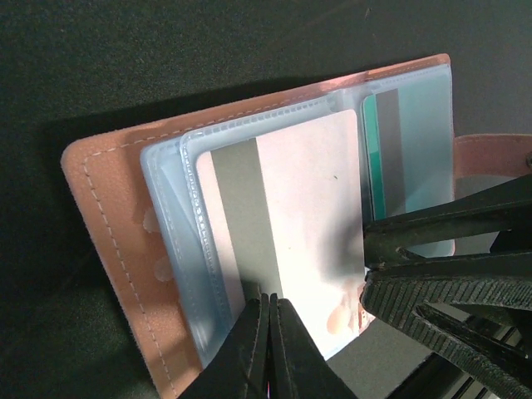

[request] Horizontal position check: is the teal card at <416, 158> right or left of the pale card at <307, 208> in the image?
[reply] Right.
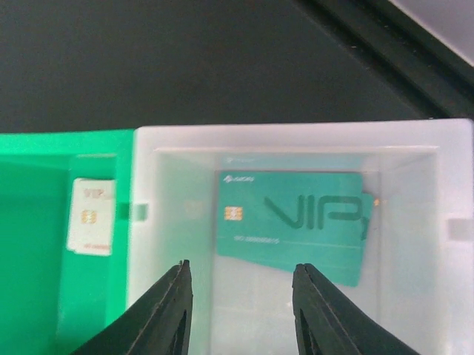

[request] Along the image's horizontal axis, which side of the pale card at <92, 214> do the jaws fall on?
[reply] Right.
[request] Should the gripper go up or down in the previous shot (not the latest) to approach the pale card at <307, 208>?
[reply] Up.
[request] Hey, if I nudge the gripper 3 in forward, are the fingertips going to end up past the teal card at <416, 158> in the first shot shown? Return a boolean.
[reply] True
